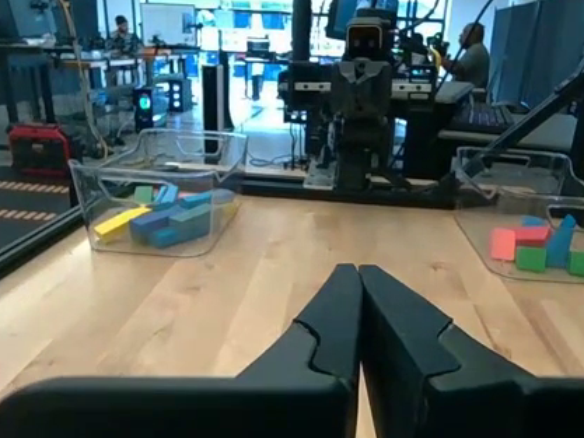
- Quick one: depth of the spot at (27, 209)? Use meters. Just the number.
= 3.076
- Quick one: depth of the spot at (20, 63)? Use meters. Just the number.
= 3.833
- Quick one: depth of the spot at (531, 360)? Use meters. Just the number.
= 0.377
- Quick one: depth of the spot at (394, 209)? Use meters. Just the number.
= 0.730
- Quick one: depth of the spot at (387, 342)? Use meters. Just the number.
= 0.076
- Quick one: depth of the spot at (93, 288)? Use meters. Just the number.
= 0.469
